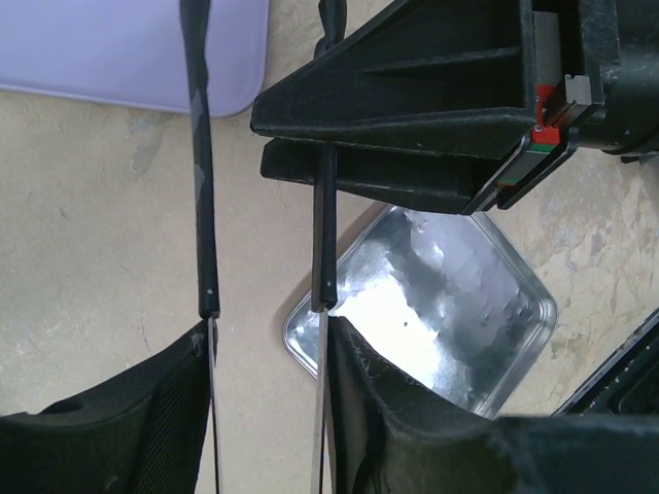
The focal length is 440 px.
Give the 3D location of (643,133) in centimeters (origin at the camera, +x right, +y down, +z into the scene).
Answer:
(10.7, -3.9, 15.7)

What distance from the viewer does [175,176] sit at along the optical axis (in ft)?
0.98

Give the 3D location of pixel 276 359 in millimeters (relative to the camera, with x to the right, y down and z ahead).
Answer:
(-39, 83, 322)

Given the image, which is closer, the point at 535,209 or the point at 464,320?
the point at 464,320

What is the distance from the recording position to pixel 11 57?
0.26 meters

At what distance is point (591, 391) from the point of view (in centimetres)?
41.9

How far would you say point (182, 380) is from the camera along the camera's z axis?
0.10m

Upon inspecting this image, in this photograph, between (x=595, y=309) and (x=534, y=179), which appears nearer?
(x=534, y=179)

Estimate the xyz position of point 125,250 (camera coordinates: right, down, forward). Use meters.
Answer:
(-0.137, 0.002, 0.288)

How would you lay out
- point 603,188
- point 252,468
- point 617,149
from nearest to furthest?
point 617,149 < point 252,468 < point 603,188

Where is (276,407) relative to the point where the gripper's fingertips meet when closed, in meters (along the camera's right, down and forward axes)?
(-0.022, 0.091, 0.175)

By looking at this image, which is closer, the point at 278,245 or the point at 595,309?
the point at 278,245

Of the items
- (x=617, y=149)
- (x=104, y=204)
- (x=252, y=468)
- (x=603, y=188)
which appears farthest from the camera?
(x=603, y=188)

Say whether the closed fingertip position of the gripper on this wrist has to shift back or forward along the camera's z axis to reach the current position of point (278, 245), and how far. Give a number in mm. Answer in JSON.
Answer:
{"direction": "forward", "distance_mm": 176}

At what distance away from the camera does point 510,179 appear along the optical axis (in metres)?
0.16

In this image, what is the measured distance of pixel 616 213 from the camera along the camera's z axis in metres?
0.43

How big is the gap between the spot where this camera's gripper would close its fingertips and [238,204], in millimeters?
183

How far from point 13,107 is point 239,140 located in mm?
144

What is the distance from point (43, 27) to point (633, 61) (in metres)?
0.32

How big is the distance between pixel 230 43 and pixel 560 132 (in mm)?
248

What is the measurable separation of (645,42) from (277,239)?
9.20 inches

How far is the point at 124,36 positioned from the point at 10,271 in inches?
6.68

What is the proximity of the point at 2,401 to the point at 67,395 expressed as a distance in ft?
0.12

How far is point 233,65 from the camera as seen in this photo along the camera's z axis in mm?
309

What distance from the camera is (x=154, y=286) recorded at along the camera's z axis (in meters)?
0.29

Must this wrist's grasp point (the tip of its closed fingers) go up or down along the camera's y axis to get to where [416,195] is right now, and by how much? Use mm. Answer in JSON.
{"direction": "up", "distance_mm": 46}

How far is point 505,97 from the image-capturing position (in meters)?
0.13
